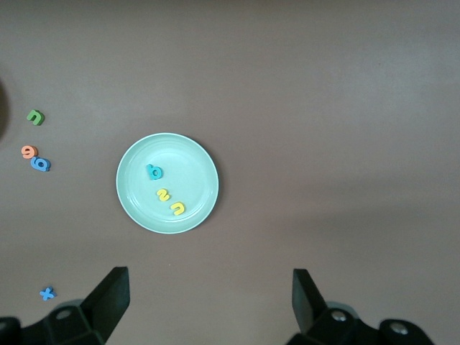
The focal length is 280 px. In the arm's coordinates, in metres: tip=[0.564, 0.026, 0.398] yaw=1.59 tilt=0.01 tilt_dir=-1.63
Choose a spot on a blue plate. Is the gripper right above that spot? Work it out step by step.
Blue plate: pixel (189, 177)
Going straight down, the gripper lands at: (226, 180)
Offset right in the picture ~ -0.074 m
Offset up in the picture ~ 0.007 m
Picture right, in the arm's axes = (cos(yaw), sin(yaw)) = (cos(1.59), sin(1.59)) = (-0.019, 1.000)
Picture up, in the arm's axes = (-sin(yaw), cos(yaw)) = (-1.000, -0.019)
Move = offset right * picture right + offset up * picture up = -0.074 * (-0.019, 1.000) + 0.007 * (-1.000, -0.019) = (-0.006, -0.074) m
Target = tip + move = (0.564, 0.026) + (-0.006, -0.074) = (0.558, -0.048) m
Length of the move = sqrt((-0.006)**2 + (-0.074)**2) = 0.074 m
Lined up (within 0.02 m)? 0.074 >= 0.02, so no
